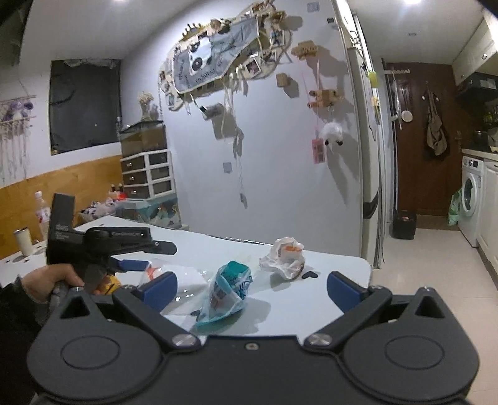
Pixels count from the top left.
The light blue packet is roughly 2.1 inches across.
